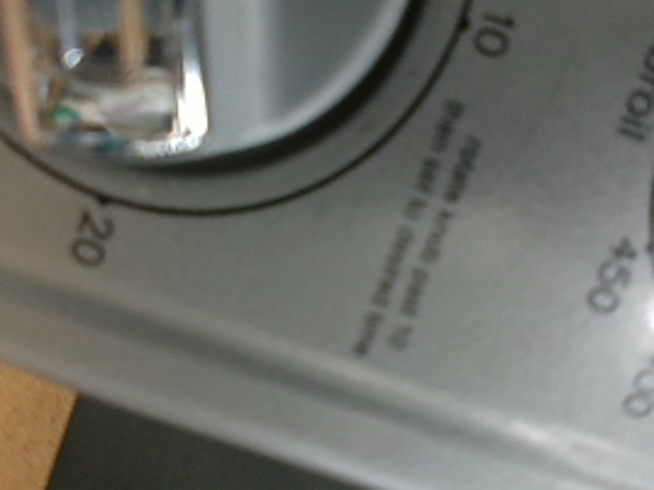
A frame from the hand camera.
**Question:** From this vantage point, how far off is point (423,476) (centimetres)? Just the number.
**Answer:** 6.4

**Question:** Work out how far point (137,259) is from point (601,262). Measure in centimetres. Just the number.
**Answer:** 3.8

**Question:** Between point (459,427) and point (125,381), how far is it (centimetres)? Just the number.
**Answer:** 2.8

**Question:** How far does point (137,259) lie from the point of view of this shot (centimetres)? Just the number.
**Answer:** 6.1

